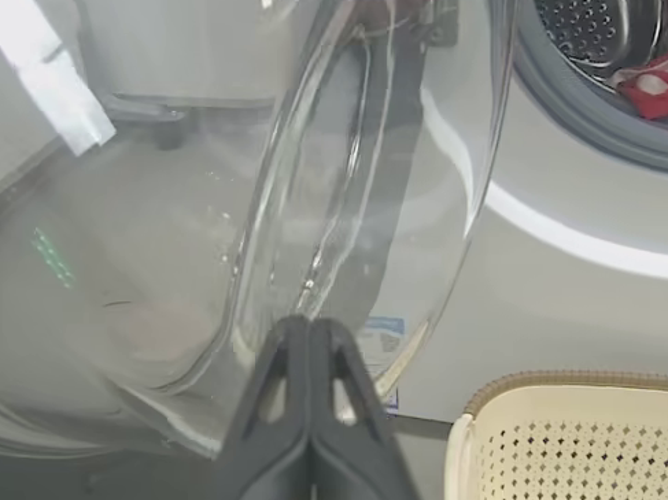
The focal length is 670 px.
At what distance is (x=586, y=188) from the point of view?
46.4 cm

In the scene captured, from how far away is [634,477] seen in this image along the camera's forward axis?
53.0 cm

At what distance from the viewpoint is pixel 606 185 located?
46.2 cm

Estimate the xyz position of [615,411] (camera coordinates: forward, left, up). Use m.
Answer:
(0.509, -0.210, -0.122)

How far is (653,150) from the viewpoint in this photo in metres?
0.443

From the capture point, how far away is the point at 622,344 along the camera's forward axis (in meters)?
0.523

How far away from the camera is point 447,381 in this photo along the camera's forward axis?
604 millimetres

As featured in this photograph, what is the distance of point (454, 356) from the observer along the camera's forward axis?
585 millimetres

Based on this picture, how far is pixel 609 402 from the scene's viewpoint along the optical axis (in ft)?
1.660

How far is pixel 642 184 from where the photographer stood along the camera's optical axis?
0.456m
